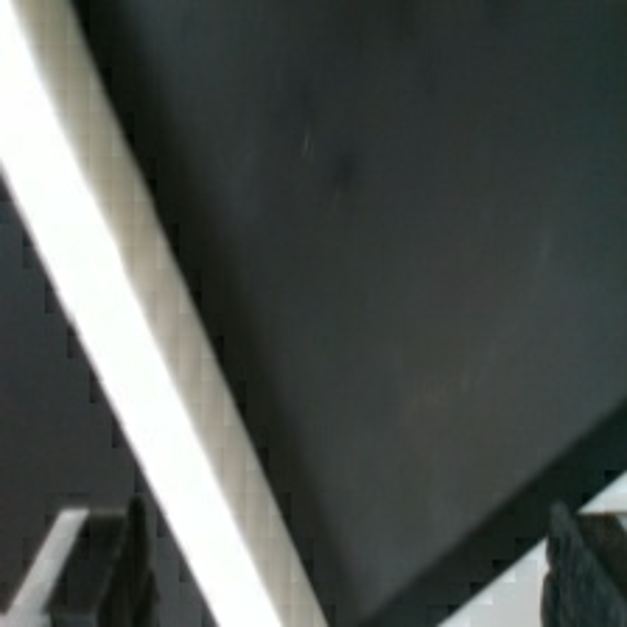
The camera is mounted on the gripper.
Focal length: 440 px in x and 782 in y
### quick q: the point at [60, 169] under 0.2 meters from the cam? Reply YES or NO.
YES

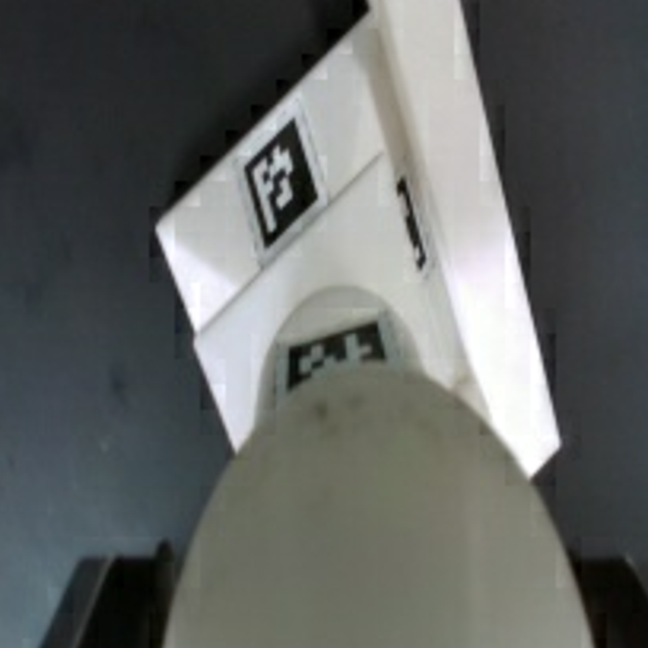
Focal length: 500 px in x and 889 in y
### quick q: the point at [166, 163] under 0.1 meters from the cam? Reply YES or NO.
NO

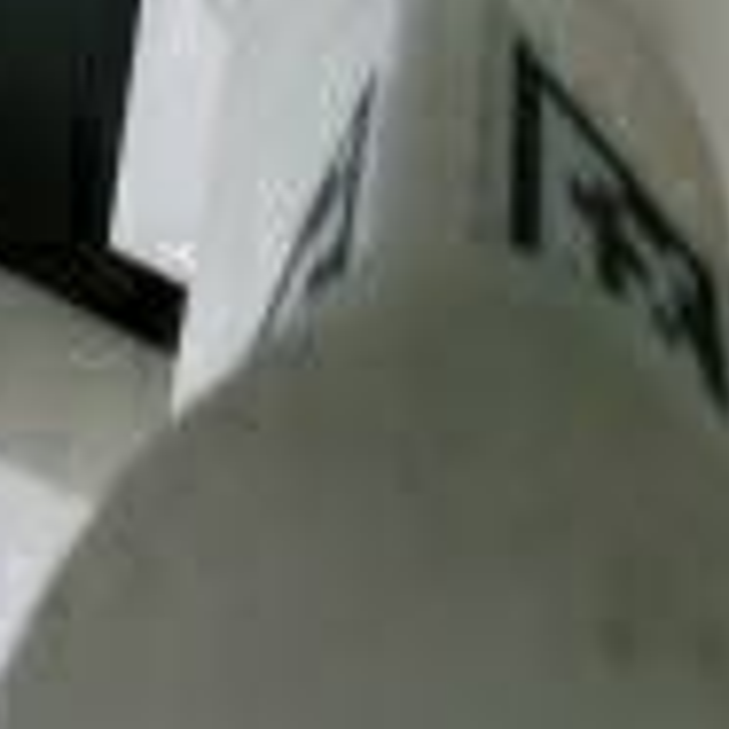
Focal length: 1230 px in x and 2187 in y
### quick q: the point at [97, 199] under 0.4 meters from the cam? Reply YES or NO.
YES

